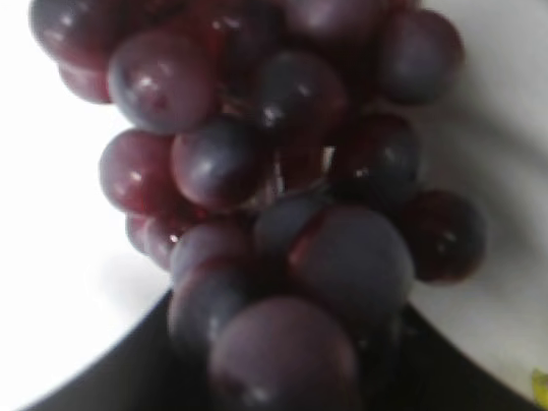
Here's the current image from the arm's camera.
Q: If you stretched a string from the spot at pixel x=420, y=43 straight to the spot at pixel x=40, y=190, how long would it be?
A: 114 millimetres
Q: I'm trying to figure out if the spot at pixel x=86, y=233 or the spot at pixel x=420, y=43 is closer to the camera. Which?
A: the spot at pixel x=420, y=43
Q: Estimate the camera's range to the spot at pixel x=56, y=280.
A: 155 millimetres
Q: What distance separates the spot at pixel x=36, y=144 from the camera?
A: 146 millimetres
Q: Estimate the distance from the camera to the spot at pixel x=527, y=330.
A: 135 millimetres
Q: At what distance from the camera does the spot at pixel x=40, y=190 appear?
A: 150 millimetres
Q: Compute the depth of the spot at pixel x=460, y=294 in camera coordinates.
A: 136 millimetres
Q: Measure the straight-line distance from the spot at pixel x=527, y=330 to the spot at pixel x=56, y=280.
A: 135 millimetres
